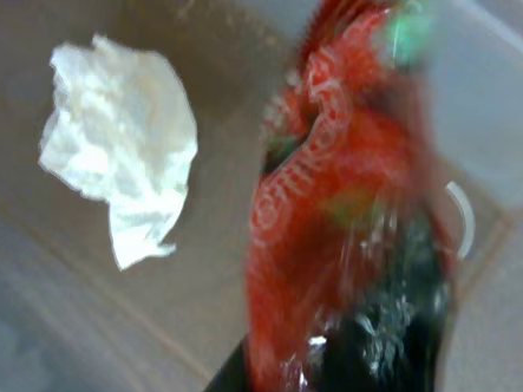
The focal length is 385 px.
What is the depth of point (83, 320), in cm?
18.8
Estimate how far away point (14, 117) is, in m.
0.196
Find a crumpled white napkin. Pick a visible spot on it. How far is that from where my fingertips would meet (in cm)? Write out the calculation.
Where the fingertips would meet: pixel (294, 349), depth ≈ 9.5 cm
Crumpled white napkin: pixel (120, 135), depth ≈ 15.9 cm
Ahead = object depth − fingertip depth = 15.9 − 9.5 = 6.4 cm
Right of the fingertips ≈ -7.3 cm
Down from the fingertips ≈ -6.6 cm
Total distance = √(ahead² + right² + down²) = √(6.4² + (-7.3)² + (-6.6)²) = 11.7 cm
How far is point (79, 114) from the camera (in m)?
0.152
